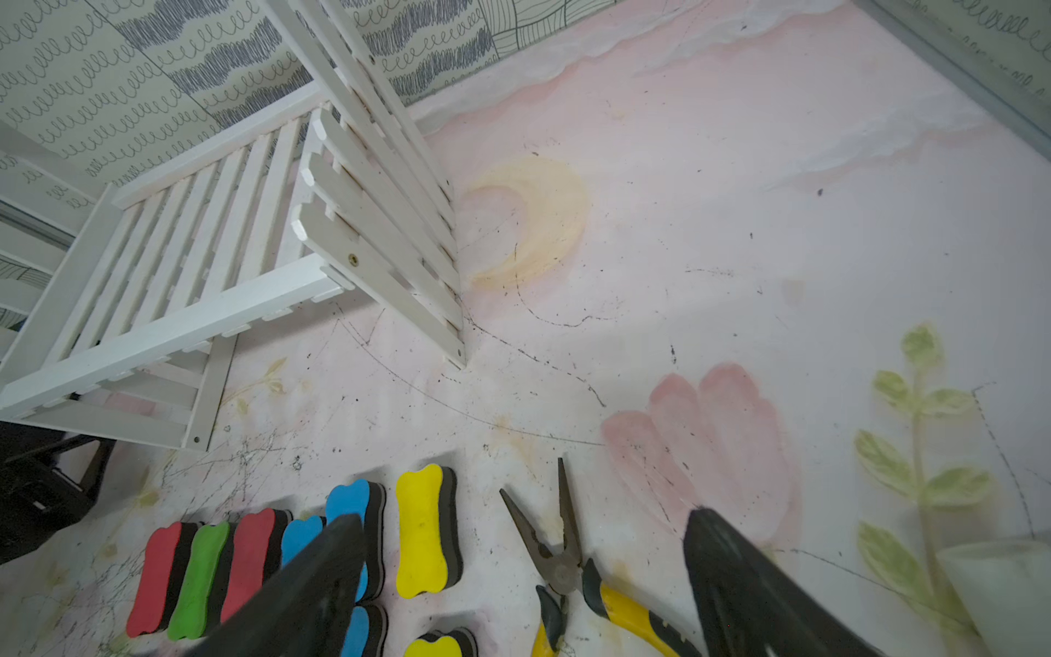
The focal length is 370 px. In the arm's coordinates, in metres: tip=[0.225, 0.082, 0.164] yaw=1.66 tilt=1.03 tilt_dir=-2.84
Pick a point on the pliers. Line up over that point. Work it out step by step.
Pliers: at (560, 569)
Spot straight below the gripper: (604, 544)
Error right in the image ≈ -0.025 m
Error up in the image ≈ -0.012 m
Image right, in the arm's axes = (cos(yaw), sin(yaw)) = (cos(1.66), sin(1.66)) = (-0.089, 0.996)
Image up, in the arm's axes = (-sin(yaw), cos(yaw)) = (-0.996, -0.089)
Move = error right * image right + error up * image up = -0.025 * (-0.089, 0.996) + (-0.012) * (-0.996, -0.089) = (0.014, -0.024) m
Target = tip + move = (0.225, 0.082) + (0.014, -0.024) = (0.239, 0.058) m
Distance to move = sqrt(0.014^2 + (-0.024)^2) = 0.028 m
Lined up already (within 0.02 m)? 0.028 >= 0.02, so no
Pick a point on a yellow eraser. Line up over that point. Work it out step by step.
Yellow eraser: at (432, 564)
Spot straight below the gripper: (604, 544)
Error right in the image ≈ -0.104 m
Error up in the image ≈ -0.012 m
Image right, in the arm's axes = (cos(yaw), sin(yaw)) = (cos(1.66), sin(1.66)) = (-0.089, 0.996)
Image up, in the arm's axes = (-sin(yaw), cos(yaw)) = (-0.996, -0.089)
Move = error right * image right + error up * image up = -0.104 * (-0.089, 0.996) + (-0.012) * (-0.996, -0.089) = (0.021, -0.103) m
Target = tip + move = (0.225, 0.082) + (0.021, -0.103) = (0.246, -0.021) m
Distance to move = sqrt(0.021^2 + (-0.103)^2) = 0.105 m
Lined up already (within 0.02 m)? 0.105 >= 0.02, so no
